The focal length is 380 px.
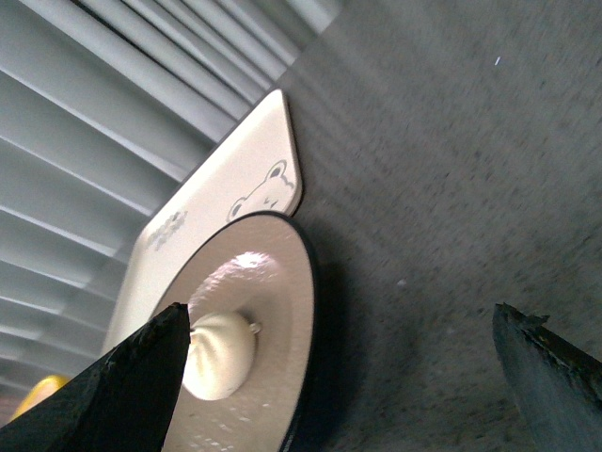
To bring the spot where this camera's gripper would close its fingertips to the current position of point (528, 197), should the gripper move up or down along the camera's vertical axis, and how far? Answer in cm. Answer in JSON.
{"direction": "up", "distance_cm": 4.0}

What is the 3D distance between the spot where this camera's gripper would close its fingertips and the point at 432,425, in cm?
10.9

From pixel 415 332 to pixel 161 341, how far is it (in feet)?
0.50

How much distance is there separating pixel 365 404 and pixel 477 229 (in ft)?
0.37

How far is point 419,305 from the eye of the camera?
20.6 centimetres

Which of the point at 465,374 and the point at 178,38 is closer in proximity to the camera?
the point at 465,374

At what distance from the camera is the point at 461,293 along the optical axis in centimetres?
19.2

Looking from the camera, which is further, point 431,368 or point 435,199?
point 435,199

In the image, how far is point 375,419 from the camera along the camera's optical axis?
191mm

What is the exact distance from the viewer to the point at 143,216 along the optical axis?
0.75m

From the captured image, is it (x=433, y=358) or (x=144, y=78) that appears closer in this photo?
(x=433, y=358)

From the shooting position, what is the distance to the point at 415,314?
20.5 cm

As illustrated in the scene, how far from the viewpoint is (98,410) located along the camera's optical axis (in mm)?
63

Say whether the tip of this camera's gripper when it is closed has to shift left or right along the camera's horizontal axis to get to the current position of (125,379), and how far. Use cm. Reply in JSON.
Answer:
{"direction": "left", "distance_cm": 4.1}

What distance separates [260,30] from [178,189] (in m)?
0.30

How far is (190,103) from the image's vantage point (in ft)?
1.95

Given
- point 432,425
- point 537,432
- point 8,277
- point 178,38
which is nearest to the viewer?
point 537,432

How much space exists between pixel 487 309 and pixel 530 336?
10.2 centimetres

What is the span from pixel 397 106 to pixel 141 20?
41.4 centimetres

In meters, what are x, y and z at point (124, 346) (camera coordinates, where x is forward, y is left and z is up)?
(0.077, 0.037, -0.024)

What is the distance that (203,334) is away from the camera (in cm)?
24.0

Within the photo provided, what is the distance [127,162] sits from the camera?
68.9 centimetres

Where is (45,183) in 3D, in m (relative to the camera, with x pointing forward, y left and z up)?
(0.712, 0.491, 0.091)

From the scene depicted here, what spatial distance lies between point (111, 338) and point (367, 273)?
434mm

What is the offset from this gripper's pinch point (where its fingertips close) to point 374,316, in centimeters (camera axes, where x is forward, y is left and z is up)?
(12.4, -3.6, -2.9)

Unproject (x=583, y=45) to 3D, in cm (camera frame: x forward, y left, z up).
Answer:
(21.3, -16.2, 10.6)

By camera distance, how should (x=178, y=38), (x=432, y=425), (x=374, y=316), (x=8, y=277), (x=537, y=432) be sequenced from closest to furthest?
(x=537, y=432), (x=432, y=425), (x=374, y=316), (x=178, y=38), (x=8, y=277)
